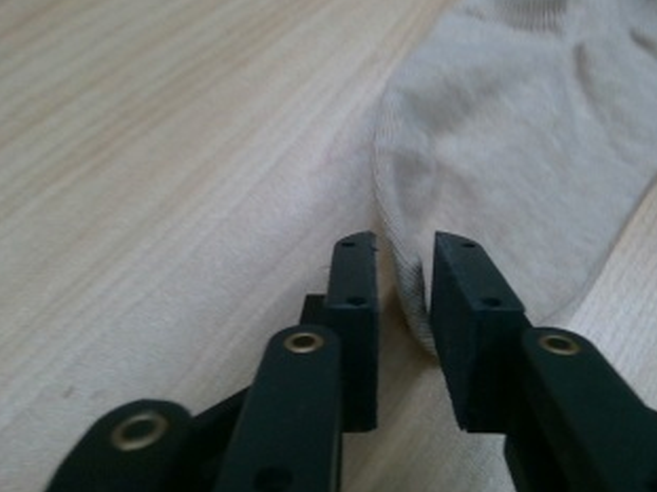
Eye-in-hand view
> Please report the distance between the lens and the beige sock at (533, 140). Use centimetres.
13.6
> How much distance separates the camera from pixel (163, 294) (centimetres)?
12.3
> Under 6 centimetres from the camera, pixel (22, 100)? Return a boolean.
false
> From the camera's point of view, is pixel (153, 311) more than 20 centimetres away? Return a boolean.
false
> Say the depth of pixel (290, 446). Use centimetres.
5.2
